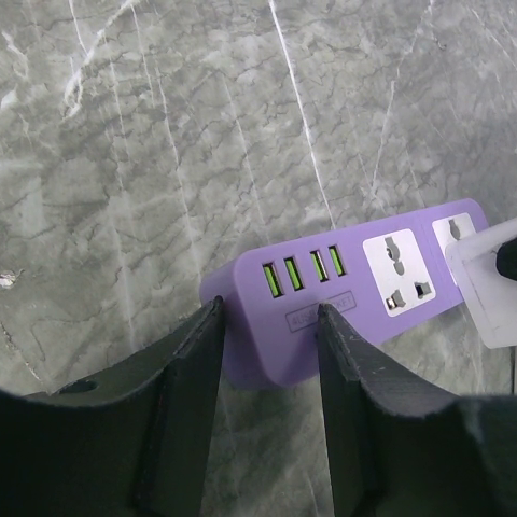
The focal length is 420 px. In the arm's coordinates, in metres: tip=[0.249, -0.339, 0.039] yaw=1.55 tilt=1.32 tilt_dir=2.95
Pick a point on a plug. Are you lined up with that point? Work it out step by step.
Plug: at (505, 302)
Going straight down, the gripper lands at: (271, 311)
Error right in the picture ≈ 0.102 m
Error up in the picture ≈ 0.013 m
Picture right, in the arm's axes = (cos(yaw), sin(yaw)) = (cos(1.55), sin(1.55)) = (0.021, 1.000)
Picture up, in the arm's axes = (-sin(yaw), cos(yaw)) = (-1.000, 0.021)
Move = error right × picture right + error up × picture up = 0.102 × (0.021, 1.000) + 0.013 × (-1.000, 0.021) = (-0.011, 0.102) m
Target = tip + move = (0.249, -0.339) + (-0.011, 0.102) = (0.238, -0.237) m
Length of the move = √((-0.011)² + 0.102²) = 0.103 m
Lined up (within 0.02 m)? 0.103 ≥ 0.02, so no
